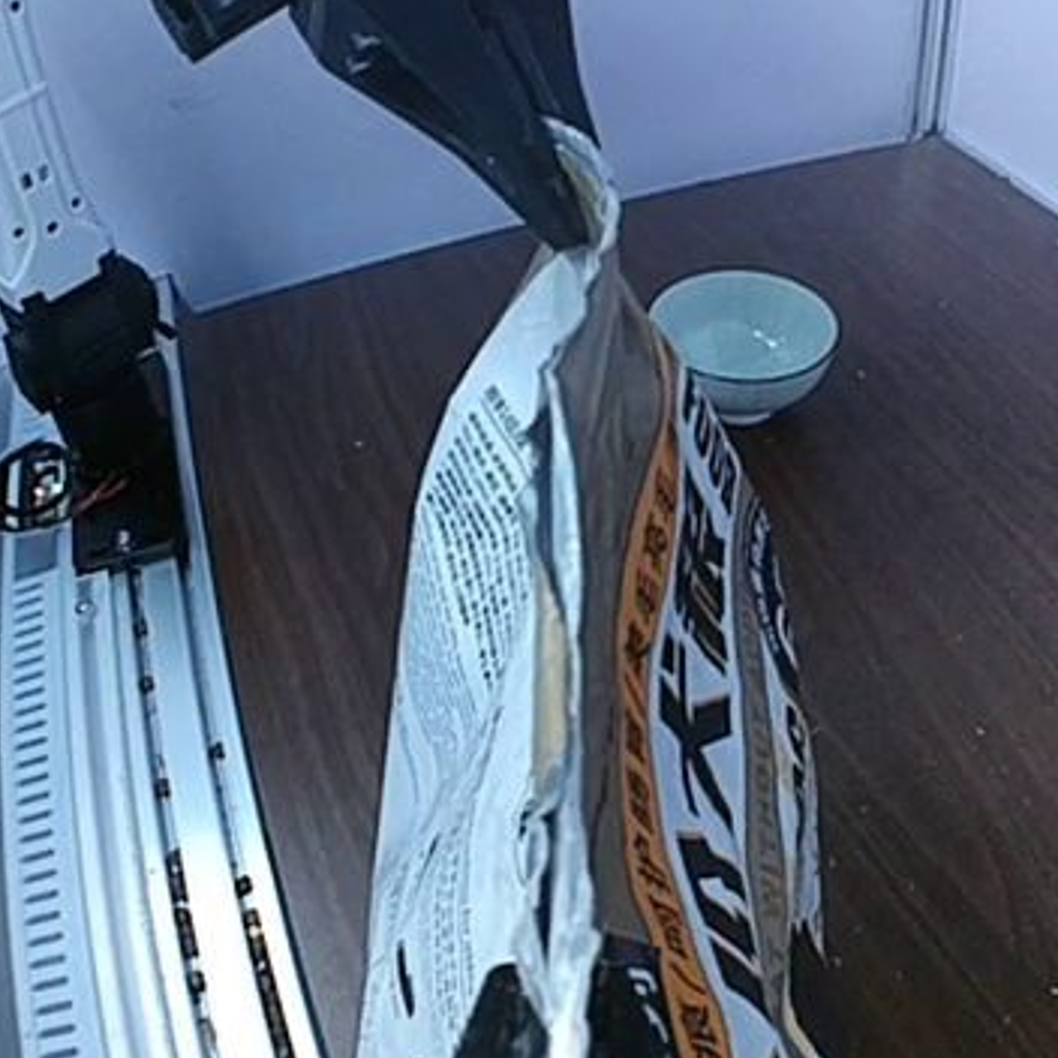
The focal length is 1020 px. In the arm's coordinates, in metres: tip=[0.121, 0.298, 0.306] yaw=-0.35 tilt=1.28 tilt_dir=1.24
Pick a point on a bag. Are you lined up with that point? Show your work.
Bag: at (551, 975)
Where the gripper would land if lowered vertically: below the picture
Error right in the picture ≈ 0.000 m
Error up in the picture ≈ -0.003 m
Picture right, in the arm's axes = (cos(yaw), sin(yaw)) = (cos(-0.35), sin(-0.35)) = (0.939, -0.343)
Picture up, in the arm's axes = (-sin(yaw), cos(yaw)) = (0.343, 0.939)
Move = error right × picture right + error up × picture up = 0.000 × (0.939, -0.343) + (-0.003) × (0.343, 0.939) = (-0.001, -0.003) m
New position = tip + move = (0.121, 0.298) + (-0.001, -0.003) = (0.120, 0.295) m
Length of the move = √((-0.001)² + (-0.003)²) = 0.003 m
Lined up (within 0.02 m)? 0.003 < 0.02, so yes
